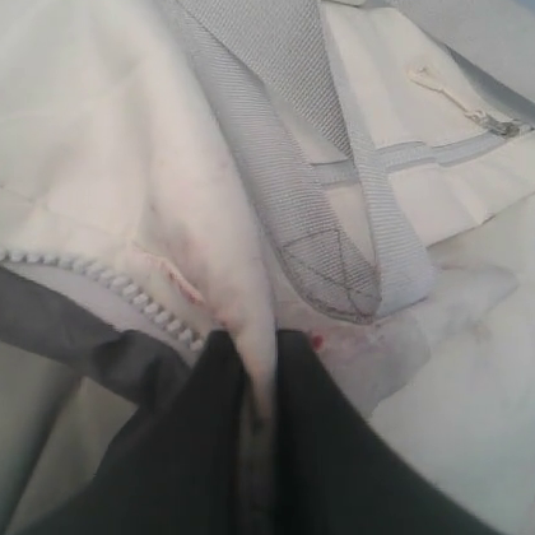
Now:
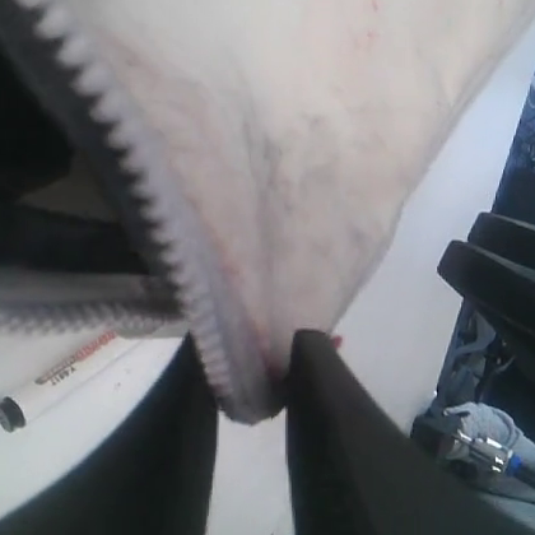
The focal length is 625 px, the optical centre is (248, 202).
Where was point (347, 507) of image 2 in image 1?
on the gripper
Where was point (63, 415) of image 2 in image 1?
out of view
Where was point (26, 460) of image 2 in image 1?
out of view
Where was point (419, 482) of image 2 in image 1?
on the gripper
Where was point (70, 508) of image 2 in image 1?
on the gripper
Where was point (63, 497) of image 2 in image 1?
on the gripper
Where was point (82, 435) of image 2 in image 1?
out of view
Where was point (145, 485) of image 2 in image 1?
on the gripper
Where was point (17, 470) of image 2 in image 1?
out of view
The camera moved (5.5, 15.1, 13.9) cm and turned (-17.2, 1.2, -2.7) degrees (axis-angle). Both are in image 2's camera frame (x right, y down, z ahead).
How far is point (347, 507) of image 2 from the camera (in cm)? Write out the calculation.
In image 1: it moves with the camera, so can't triangulate
Estimated depth ≈ 6.7 cm
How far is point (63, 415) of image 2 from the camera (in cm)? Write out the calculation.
In image 1: out of view, so can't triangulate
Estimated depth ≈ 28.3 cm
